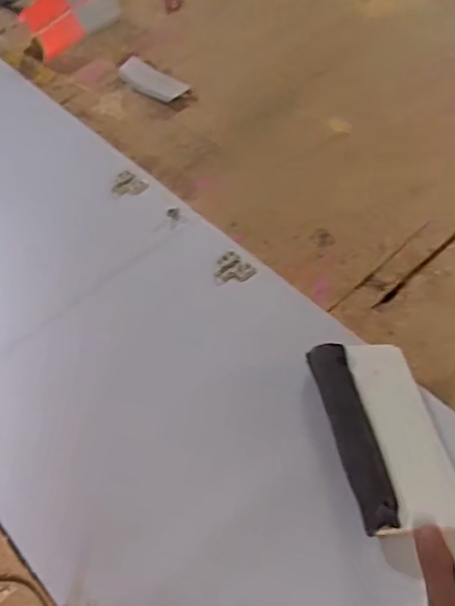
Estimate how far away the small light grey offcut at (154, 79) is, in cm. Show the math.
Opposite edges: (121, 64), (179, 97)
True size ≈ 12.4 cm
Size in pixels = √((179 − 121)² + (97 − 64)²) = 67 px
Focal length ≈ 590 px
Distance from the camera = focal length × true size / size in pixels = 590 × 12.4 / 67 = 109.2 cm
